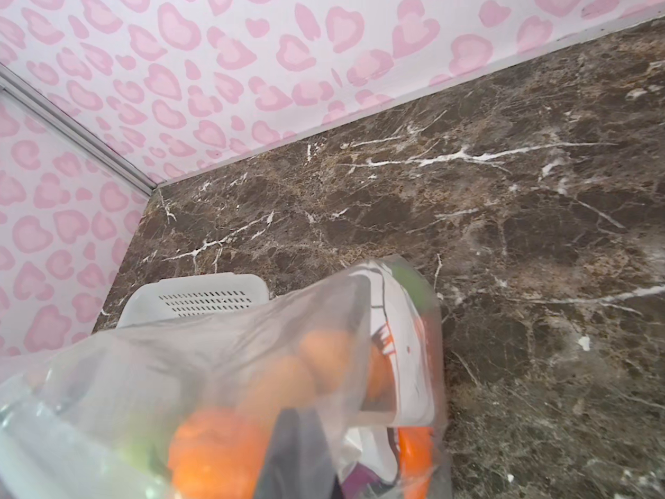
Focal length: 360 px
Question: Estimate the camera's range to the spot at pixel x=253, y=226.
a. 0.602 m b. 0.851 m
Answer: a

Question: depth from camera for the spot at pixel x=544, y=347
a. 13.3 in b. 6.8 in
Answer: a

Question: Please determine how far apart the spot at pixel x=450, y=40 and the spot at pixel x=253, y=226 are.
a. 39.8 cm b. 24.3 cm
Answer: a

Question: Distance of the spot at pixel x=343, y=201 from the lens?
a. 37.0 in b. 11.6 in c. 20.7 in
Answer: c

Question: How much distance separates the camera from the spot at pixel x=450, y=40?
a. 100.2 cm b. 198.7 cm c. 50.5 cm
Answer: c

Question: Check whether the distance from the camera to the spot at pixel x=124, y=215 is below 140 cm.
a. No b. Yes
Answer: b

